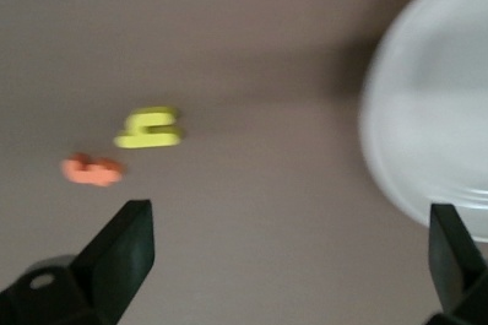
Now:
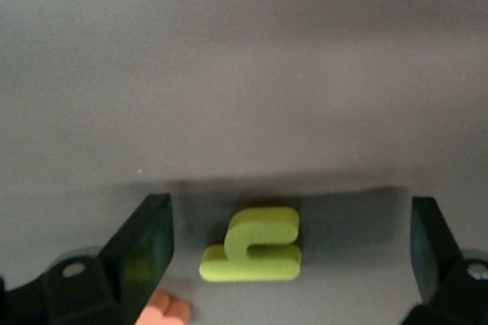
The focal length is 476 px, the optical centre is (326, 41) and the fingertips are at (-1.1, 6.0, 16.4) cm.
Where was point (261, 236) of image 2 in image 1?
[150, 121]
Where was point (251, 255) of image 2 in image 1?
[146, 132]
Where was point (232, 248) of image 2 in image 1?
[134, 128]
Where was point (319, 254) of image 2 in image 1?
[196, 127]
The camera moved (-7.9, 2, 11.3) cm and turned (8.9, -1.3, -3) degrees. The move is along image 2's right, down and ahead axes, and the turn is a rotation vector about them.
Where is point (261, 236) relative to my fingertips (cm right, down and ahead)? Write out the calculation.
In image 1: (150, 121)
Lens distortion: small
Corrected for the turn = (150, 121) rotated by (-8.9, 1.3, 3) degrees = (150, 189)
Disparity in x = 150 − 261 = -111 px
Pixels from centre = 150 − 326 = -176 px
Depth = (focal length × move right − pixels from centre × move ahead) / disparity = (476 × (-7.9) − (-176) × 11.3) / (-111) = (-3760.4 − (-1988.8)) / (-111) = -1771.6 / (-111) = 16.0 cm
Right of the camera = (x − centre x) × depth / focal length = (261 − 326) × 16.0 / 476 = -2.2 cm
Down from the camera = (y − centre y) × depth / focal length = (236 − 41) × 16.0 / 476 = 6.6 cm
Offset = (right, down, depth) − fingertips = (-2.2, 6.6, 16.0) − (-1.1, 6.0, 16.4) = (-1.1, 0.6, -0.4) cm
Between the fingers? yes
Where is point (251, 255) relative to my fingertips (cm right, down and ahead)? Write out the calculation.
In image 1: (146, 132)
Lens distortion: small
Corrected for the turn = (146, 132) rotated by (-8.9, 1.3, 3) degrees = (144, 201)
Disparity in x = 144 − 251 = -107 px
Pixels from centre = 144 − 326 = -182 px
Depth = (focal length × move right − pixels from centre × move ahead) / disparity = (476 × (-7.9) − (-182) × 11.3) / (-107) = (-3760.4 − (-2056.6)) / (-107) = -1703.8 / (-107) = 15.9 cm
Right of the camera = (x − centre x) × depth / focal length = (251 − 326) × 15.9 / 476 = -2.5 cm
Down from the camera = (y − centre y) × depth / focal length = (255 − 41) × 15.9 / 476 = 7.1 cm
Offset = (right, down, depth) − fingertips = (-2.5, 7.1, 15.9) − (-1.1, 6.0, 16.4) = (-1.4, 1.1, -0.5) cm
Between the fingers? maybe
